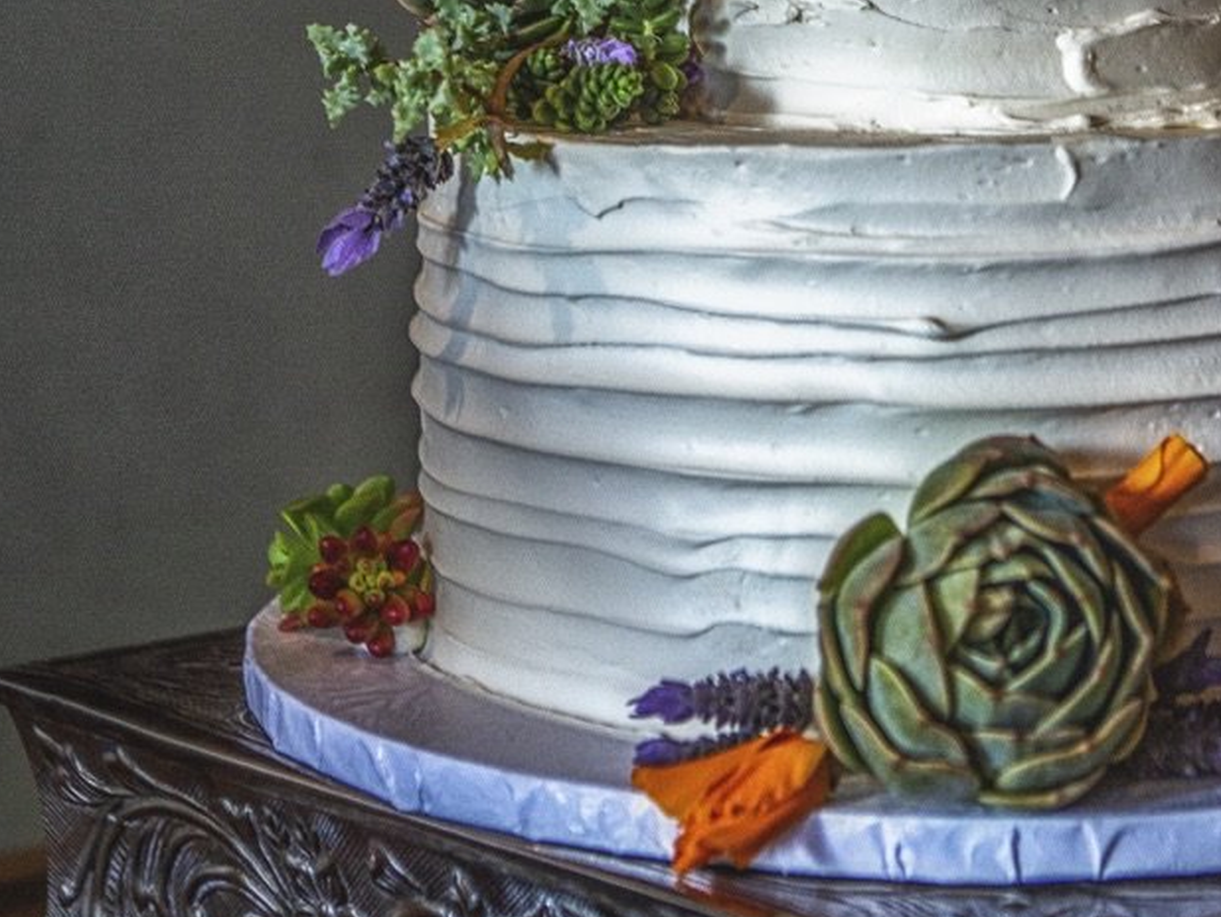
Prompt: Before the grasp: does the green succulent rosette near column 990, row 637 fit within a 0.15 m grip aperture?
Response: yes

